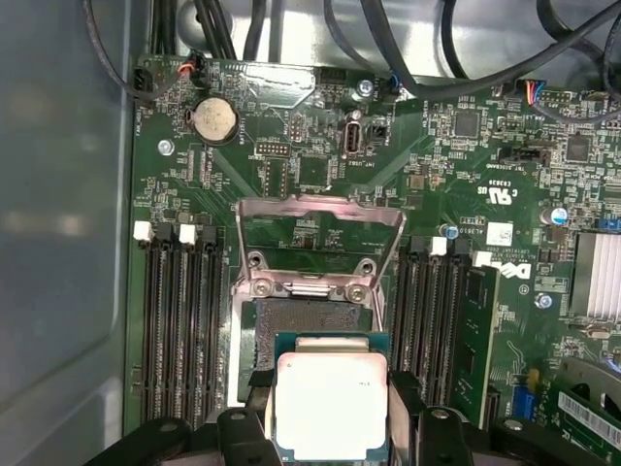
Estimate depth: the spot at pixel (133,149). Report lengths in m. Format: JSON -> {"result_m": 0.188}
What's the depth to the cpu at (330,404), in m? Format: JSON -> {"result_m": 0.141}
Where along the depth axis is the spot at pixel (99,89), counting from the camera, in m? Format: JSON -> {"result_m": 0.158}
depth of the spot at pixel (22,422)
Report lengths in m. Format: JSON -> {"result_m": 0.127}
